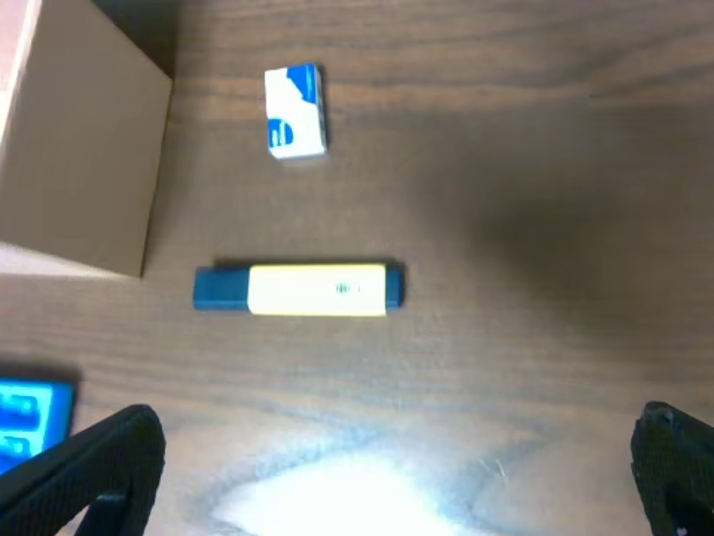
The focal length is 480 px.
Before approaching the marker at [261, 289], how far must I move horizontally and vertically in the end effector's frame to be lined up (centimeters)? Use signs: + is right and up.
(-7.3, -5.0)
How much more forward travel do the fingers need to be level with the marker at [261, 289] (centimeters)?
16.1
